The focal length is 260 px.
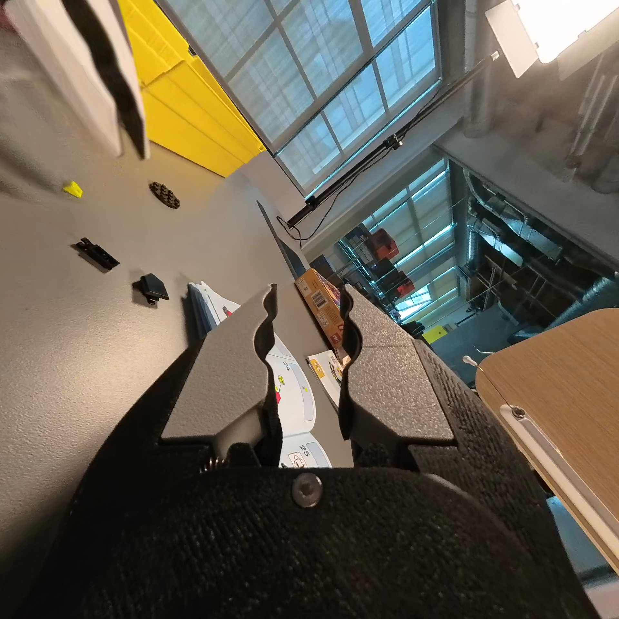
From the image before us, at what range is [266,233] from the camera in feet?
1.805

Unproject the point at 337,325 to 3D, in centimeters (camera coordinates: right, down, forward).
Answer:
(4.6, 2.7, 43.7)

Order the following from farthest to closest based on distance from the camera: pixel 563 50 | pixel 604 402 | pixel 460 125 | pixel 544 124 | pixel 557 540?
pixel 460 125
pixel 544 124
pixel 563 50
pixel 604 402
pixel 557 540

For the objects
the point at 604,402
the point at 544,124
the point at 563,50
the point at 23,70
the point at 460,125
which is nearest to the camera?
the point at 23,70

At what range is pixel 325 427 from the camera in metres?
0.266

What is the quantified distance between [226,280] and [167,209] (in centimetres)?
9.3

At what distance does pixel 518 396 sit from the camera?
0.314 meters

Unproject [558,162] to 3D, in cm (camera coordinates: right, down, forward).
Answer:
(236.0, -139.3, 245.8)

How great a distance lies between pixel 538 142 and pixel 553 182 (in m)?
0.517

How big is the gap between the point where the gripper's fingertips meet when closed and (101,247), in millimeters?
132

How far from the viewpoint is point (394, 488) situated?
0.050 m

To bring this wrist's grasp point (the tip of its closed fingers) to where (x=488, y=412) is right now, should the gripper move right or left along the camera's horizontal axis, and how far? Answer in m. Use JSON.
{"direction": "right", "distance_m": 0.048}

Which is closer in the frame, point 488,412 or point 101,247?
point 488,412

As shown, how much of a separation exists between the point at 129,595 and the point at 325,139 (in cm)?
370.6

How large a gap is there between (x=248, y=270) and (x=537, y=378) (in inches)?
15.38

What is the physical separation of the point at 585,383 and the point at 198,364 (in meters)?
0.423

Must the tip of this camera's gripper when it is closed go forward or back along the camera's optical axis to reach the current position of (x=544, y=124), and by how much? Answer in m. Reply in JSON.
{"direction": "forward", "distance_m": 2.457}

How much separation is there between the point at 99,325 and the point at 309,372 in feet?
0.731

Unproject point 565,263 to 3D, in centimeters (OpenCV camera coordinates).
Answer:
(334.2, -60.3, 338.4)

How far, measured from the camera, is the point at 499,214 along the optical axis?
3424mm

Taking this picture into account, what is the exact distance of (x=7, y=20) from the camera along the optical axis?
12.3cm

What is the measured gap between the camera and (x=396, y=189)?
350.1 cm

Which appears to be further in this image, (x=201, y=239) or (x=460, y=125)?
(x=460, y=125)

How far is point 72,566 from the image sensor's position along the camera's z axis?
44 mm

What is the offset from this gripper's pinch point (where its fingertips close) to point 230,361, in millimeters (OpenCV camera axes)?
(-25, 31, -69)

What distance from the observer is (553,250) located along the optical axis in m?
3.031

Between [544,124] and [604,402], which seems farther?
[544,124]
